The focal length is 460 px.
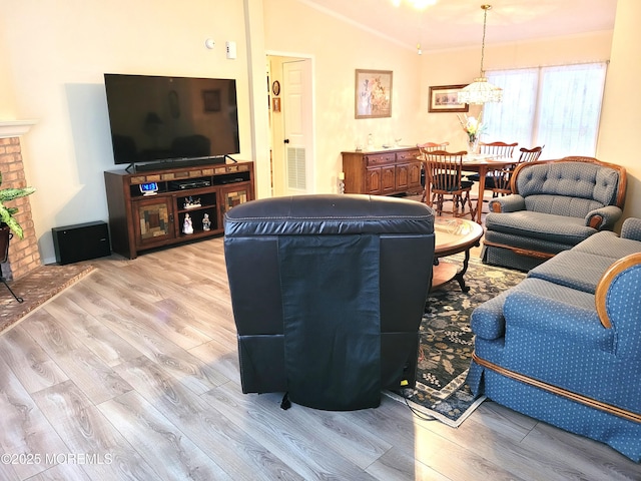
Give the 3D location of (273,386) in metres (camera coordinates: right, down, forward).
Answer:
(-0.22, 0.70, 2.23)

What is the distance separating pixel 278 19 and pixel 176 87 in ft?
6.66

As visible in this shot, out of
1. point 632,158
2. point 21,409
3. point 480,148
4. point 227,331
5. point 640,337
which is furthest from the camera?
point 480,148

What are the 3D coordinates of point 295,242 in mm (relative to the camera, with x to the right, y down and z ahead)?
(-102, 6, 1920)

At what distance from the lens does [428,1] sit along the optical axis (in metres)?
4.84

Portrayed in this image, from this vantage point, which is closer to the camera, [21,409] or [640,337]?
[640,337]

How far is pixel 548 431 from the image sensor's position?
2104 millimetres

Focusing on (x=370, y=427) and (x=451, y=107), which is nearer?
(x=370, y=427)

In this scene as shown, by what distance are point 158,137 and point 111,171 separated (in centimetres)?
60

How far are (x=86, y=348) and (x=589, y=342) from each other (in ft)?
9.21

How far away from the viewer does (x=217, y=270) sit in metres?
4.40

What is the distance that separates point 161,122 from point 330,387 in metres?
3.76

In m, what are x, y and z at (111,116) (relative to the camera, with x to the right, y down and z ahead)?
(-2.04, -1.21, 4.52)

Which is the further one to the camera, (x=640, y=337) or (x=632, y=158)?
(x=632, y=158)

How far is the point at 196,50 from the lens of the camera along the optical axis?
5355mm

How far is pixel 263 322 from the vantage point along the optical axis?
2.07m

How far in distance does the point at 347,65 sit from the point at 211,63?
8.14ft

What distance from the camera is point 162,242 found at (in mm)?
4977

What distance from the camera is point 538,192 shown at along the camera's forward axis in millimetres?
4676

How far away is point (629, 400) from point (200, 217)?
4.61 metres

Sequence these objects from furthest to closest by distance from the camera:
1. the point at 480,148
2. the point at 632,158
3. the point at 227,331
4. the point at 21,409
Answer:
the point at 480,148
the point at 632,158
the point at 227,331
the point at 21,409

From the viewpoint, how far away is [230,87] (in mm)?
5453

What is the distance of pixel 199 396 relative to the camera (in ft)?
7.90
